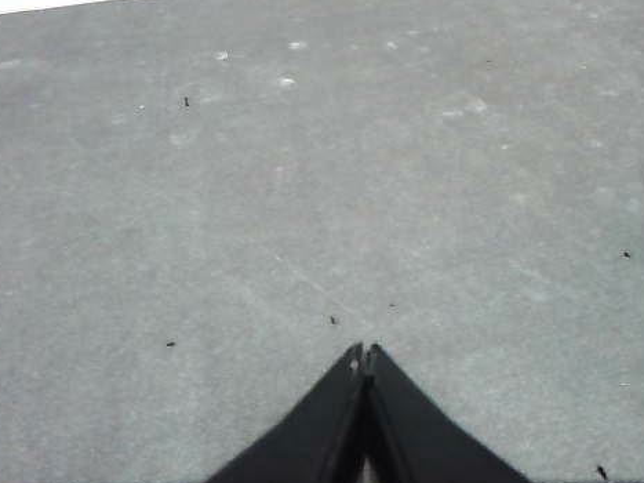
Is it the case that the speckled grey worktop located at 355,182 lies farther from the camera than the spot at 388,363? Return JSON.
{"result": true}
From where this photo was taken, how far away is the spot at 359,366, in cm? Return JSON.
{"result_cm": 11.8}
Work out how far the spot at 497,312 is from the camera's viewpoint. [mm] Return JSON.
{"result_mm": 277}
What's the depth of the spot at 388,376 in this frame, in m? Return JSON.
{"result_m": 0.114}
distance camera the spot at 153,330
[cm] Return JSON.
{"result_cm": 29.1}
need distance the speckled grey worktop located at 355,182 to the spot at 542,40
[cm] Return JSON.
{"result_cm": 24.9}
